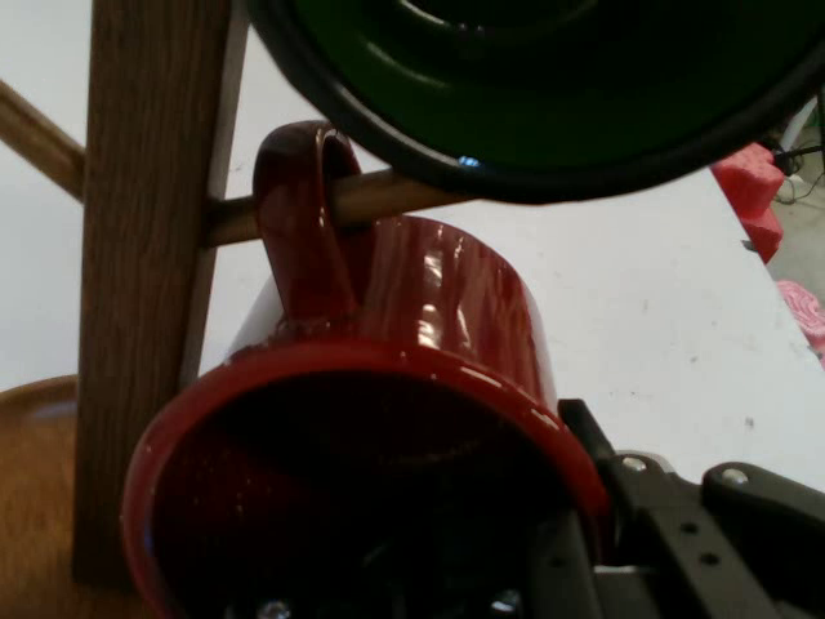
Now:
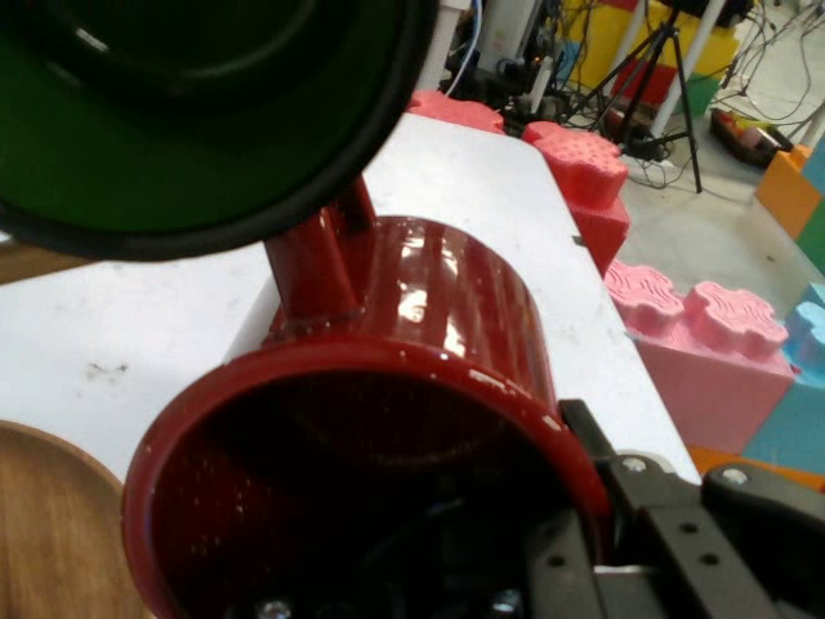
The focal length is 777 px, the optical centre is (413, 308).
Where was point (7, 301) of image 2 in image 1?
hidden
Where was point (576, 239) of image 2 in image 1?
[747, 244]
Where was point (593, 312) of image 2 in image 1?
[772, 323]
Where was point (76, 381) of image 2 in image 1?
hidden
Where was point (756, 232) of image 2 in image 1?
out of view
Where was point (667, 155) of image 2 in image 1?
[796, 169]
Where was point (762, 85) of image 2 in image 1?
out of view
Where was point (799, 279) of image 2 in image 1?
out of view
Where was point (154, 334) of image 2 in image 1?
hidden
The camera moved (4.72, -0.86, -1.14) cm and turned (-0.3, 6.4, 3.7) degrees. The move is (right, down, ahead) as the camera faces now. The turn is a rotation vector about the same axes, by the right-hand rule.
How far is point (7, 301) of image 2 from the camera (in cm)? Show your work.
Match in image 1: hidden, so can't triangulate
Depth by eye ~ 38.7 cm
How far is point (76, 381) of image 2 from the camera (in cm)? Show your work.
Match in image 1: hidden, so can't triangulate
Depth by eye ~ 35.5 cm
